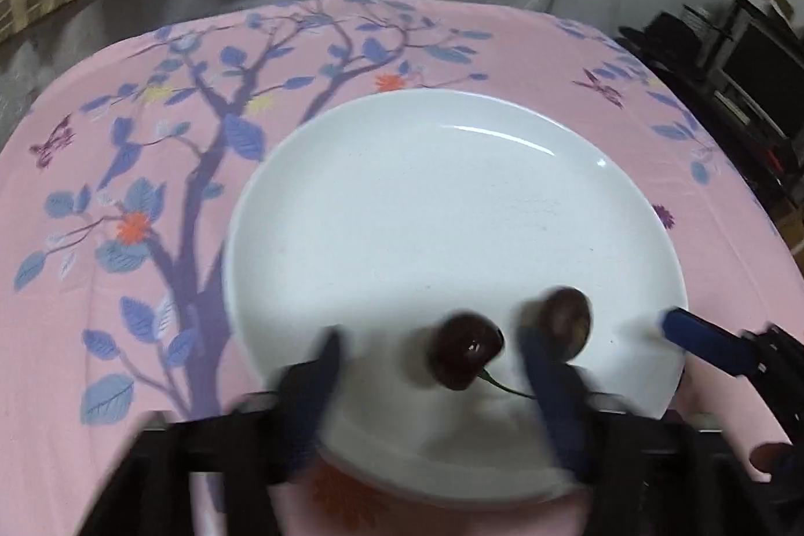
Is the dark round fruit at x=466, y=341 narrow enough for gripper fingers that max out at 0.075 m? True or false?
true
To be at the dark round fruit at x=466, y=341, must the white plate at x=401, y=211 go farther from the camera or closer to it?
closer
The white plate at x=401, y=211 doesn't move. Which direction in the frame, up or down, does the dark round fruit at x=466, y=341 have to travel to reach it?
up
